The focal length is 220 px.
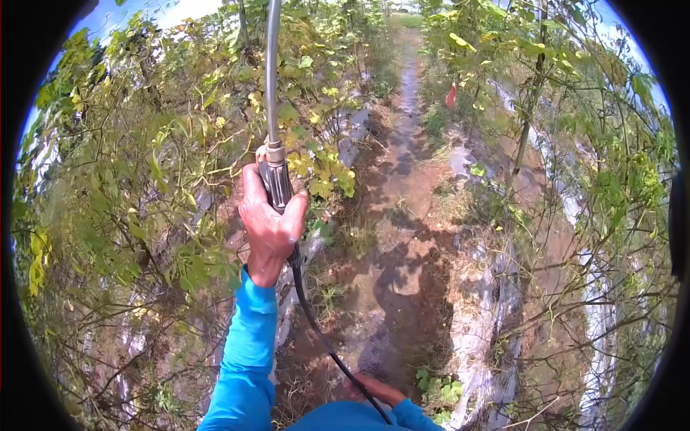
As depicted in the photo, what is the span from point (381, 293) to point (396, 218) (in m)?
0.616

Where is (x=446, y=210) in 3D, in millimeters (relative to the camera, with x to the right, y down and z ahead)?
(725, -111, 1544)

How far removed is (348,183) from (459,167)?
1.102m

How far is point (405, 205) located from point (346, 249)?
61.8cm

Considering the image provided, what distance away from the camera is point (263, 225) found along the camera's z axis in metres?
0.247

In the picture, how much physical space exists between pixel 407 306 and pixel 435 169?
1269 mm

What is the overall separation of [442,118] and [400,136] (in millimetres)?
568

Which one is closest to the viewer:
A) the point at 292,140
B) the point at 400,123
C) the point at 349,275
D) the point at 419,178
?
the point at 292,140

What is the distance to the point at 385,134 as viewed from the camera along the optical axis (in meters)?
2.465

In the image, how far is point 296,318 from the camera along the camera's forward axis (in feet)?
3.947

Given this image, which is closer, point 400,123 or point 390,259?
point 390,259

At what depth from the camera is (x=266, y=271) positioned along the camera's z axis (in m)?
0.266

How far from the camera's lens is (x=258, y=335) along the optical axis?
0.959 ft

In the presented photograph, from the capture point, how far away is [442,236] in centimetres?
146.5

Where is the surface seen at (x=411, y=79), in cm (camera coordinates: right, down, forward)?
(134.9, -320.1, 393.4)

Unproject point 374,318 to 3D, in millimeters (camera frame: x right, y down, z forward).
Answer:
(156, 583, 1287)

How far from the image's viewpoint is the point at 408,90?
3.347 m

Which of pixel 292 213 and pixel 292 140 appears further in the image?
pixel 292 140

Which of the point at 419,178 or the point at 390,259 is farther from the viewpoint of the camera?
the point at 419,178

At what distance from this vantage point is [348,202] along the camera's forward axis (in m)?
1.654

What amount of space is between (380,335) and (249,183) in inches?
49.03

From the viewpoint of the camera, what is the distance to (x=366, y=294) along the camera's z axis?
1.400 meters

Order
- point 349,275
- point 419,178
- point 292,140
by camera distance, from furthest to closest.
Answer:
point 419,178
point 349,275
point 292,140
